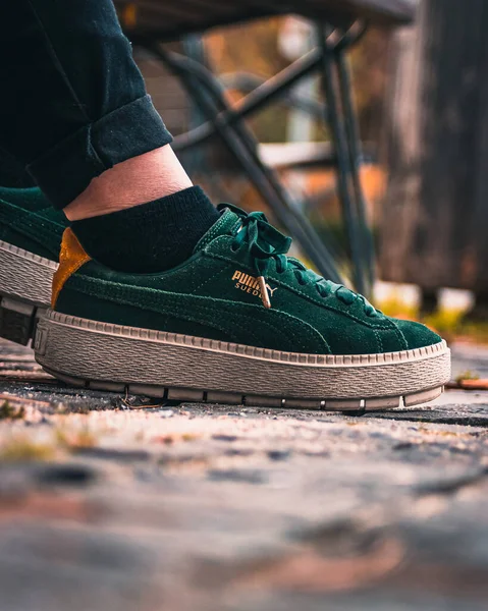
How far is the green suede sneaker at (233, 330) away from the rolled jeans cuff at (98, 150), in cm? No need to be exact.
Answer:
Roughly 15 cm.
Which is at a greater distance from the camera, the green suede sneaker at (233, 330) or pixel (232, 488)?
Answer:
Farther: the green suede sneaker at (233, 330)
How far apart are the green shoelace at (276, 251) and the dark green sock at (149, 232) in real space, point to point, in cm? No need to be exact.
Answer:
Best guess: 9 cm.
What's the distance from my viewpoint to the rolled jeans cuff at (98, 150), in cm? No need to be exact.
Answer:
The rolled jeans cuff at (98, 150) sits about 82 cm away.
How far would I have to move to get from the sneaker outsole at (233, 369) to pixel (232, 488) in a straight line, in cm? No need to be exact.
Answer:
They're about 24 cm apart.
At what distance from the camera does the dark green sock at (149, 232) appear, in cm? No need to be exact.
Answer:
Its depth is about 85 cm.
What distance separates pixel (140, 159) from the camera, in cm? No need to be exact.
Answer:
The depth is 85 cm.
